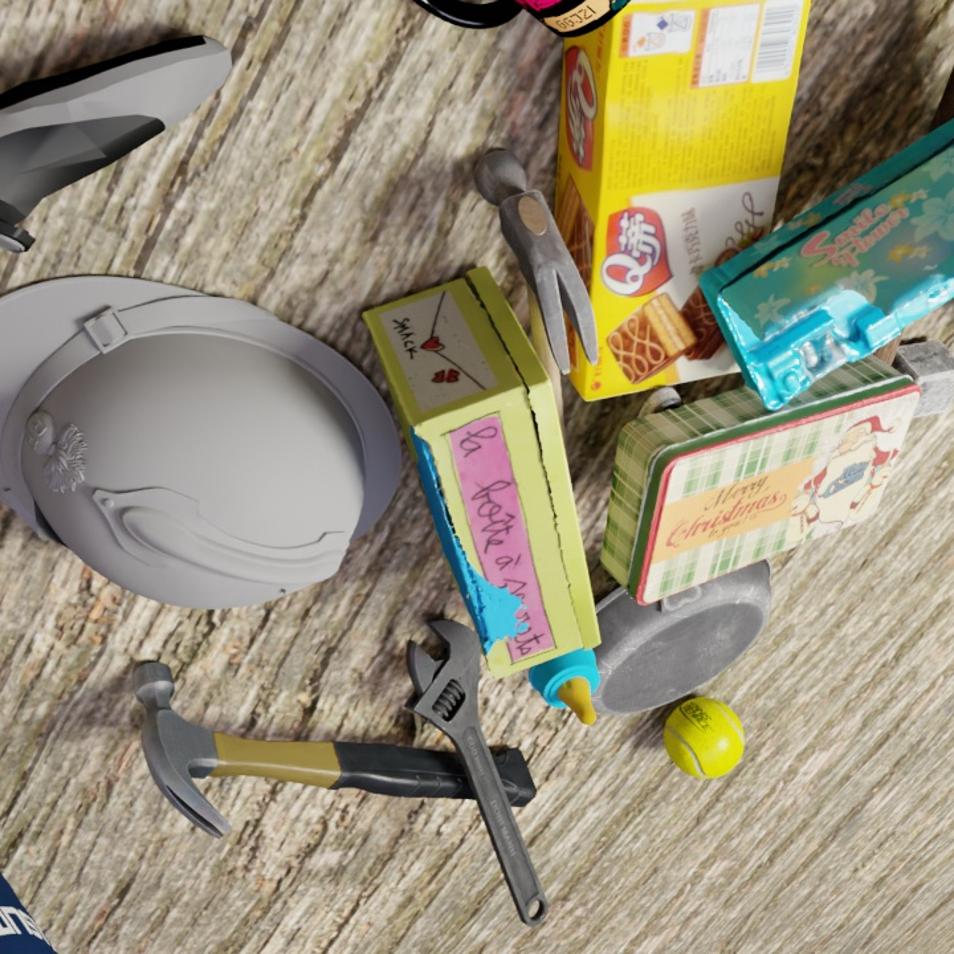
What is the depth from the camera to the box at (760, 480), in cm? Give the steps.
Edges: (605, 524), (915, 411)
Physical size across the line of sight ≈ 20.2 cm
Size in the image = √((915 - 605)² + (524 - 411)²) = 330 px
Focal length ≈ 1220 px
Depth = focal length × physical size / size in the image = 1220 × 20.2 / 330 = 74.7 cm
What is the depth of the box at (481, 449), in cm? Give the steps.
Edges: (437, 285), (565, 655)
Physical size across the line of sight ≈ 23.2 cm
Size in the image = √((565 - 437)² + (655 - 285)²) = 392 px
Depth = focal length × physical size / size in the image = 1220 × 23.2 / 392 = 72.2 cm
